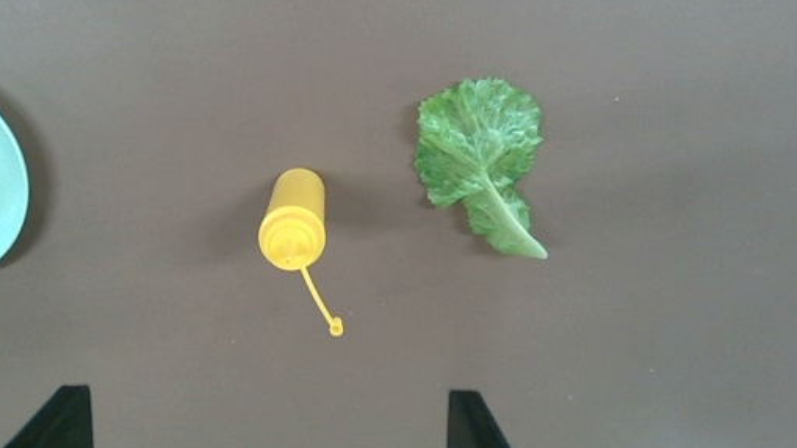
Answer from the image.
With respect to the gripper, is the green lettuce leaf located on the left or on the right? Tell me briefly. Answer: Right, as far as I can tell.
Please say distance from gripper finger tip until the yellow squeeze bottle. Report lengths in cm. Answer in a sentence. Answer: The yellow squeeze bottle is 25.5 cm away.
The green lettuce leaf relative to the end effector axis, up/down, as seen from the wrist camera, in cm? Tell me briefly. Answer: Roughly 5.4 cm up.
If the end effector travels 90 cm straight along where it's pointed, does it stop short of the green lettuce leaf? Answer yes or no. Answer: no
